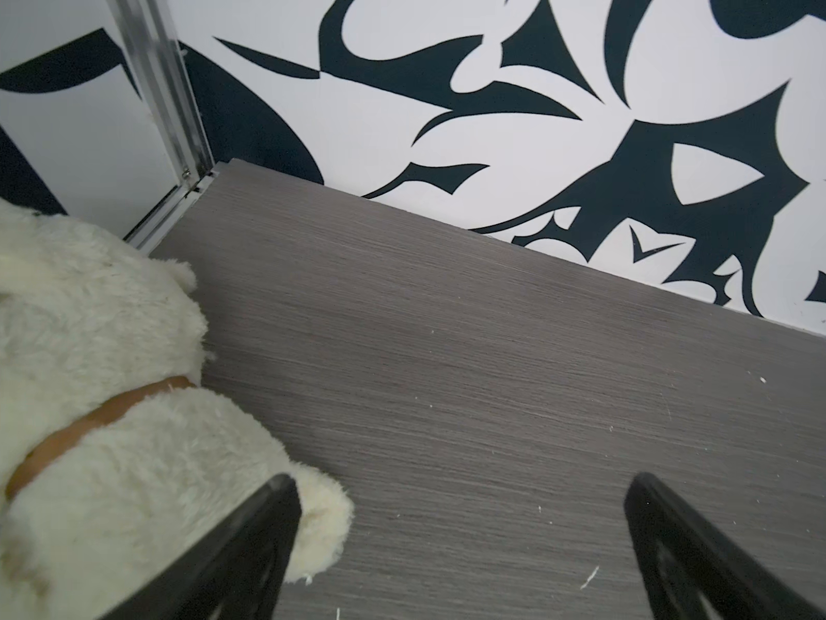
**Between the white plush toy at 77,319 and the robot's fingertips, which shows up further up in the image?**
The white plush toy at 77,319

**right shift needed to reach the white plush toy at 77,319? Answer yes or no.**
No

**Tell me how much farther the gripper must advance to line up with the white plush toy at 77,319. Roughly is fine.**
10 centimetres

